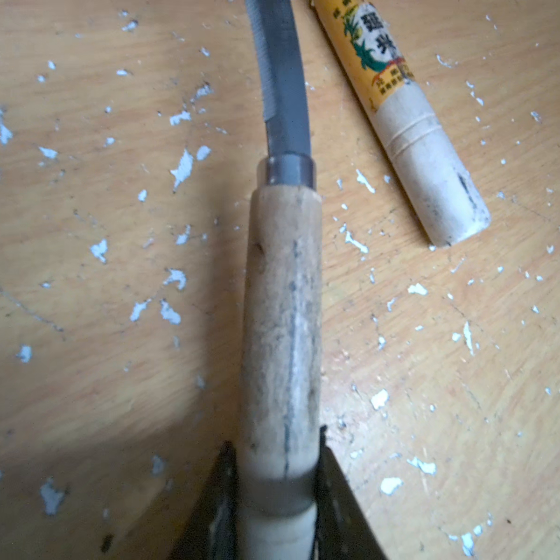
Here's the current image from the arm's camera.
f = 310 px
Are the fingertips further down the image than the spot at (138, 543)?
no
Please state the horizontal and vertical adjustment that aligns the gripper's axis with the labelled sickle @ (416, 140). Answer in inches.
right: 2.4; up: 3.1
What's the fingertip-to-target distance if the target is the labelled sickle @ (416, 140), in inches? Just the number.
5.1
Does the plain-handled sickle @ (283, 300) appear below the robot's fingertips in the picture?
no
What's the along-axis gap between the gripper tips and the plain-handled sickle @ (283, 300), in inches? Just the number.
0.4
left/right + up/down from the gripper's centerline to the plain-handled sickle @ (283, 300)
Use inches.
right: 0.1; up: 1.8
